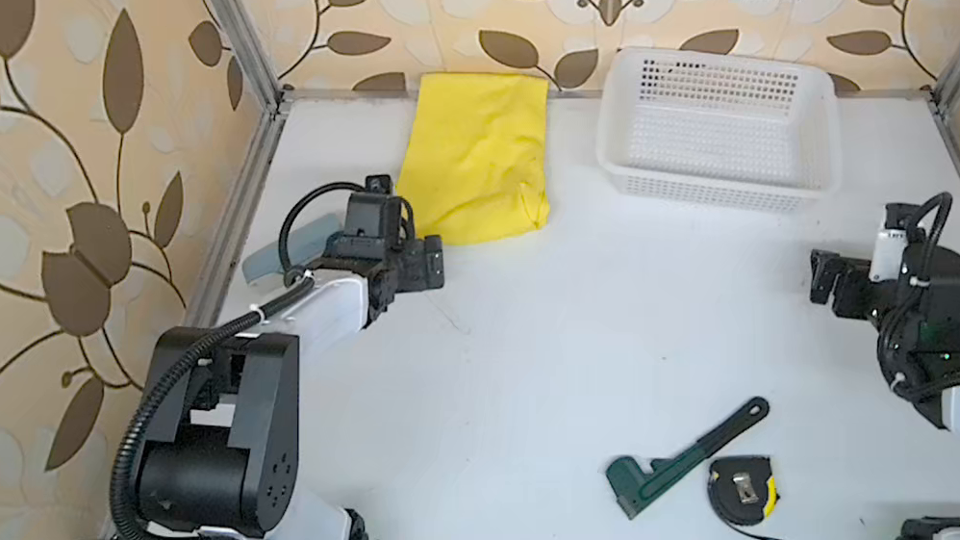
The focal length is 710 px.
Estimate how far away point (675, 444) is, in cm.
85.5
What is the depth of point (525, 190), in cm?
103.1
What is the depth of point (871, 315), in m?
0.787
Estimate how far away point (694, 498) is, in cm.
82.3
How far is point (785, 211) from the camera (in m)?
1.045
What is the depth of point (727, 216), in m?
1.046
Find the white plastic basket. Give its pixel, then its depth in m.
(698, 126), 1.187 m
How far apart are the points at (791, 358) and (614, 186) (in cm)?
36.1
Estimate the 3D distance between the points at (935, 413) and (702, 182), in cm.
43.5
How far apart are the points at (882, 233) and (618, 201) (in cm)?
41.3
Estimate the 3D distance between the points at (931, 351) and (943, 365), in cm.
4.2
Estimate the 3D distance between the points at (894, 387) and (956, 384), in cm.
6.5
